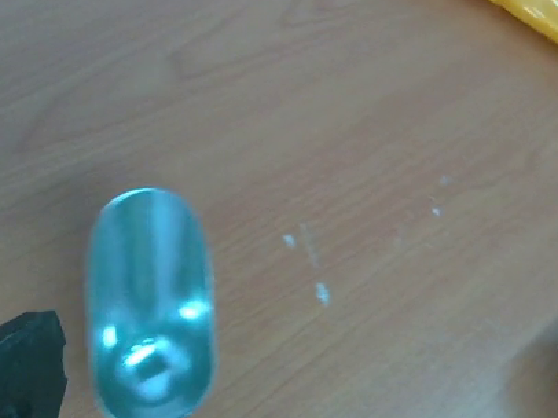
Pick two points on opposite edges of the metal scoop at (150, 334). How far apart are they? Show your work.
Actual size ≈ 5.9 cm
Edges: (88, 334), (213, 334)
Size in pixels = 213 - 88 = 125 px
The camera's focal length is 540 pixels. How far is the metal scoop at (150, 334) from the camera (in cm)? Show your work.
Distance from the camera = focal length × actual size / size in pixels = 540 × 5.9 / 125 = 25.5 cm
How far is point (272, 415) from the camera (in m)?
0.30
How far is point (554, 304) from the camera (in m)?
0.37
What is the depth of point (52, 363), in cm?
9.2
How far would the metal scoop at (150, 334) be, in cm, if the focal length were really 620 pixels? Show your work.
Distance from the camera = focal length × actual size / size in pixels = 620 × 5.9 / 125 = 29.3 cm
